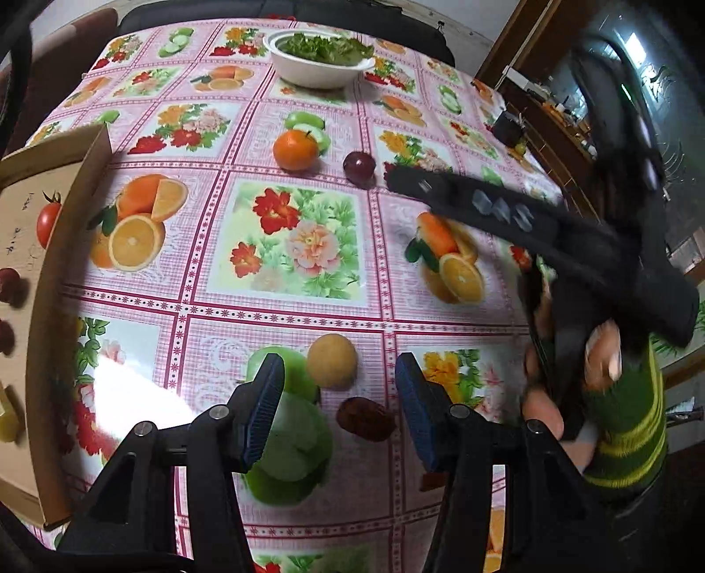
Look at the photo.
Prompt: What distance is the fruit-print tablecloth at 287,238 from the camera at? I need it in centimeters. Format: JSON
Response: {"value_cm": 17.5}

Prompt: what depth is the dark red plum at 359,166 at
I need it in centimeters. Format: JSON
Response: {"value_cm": 20.0}

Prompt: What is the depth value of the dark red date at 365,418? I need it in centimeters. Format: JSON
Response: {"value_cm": 12.3}

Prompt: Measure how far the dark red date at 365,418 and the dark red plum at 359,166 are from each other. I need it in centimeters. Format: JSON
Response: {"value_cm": 17.8}

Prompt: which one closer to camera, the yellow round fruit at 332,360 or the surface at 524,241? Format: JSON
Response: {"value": "surface at 524,241"}

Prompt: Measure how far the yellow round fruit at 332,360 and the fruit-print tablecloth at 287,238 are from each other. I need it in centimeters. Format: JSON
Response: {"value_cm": 8.8}

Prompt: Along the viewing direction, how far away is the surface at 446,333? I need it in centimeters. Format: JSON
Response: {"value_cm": 17.5}

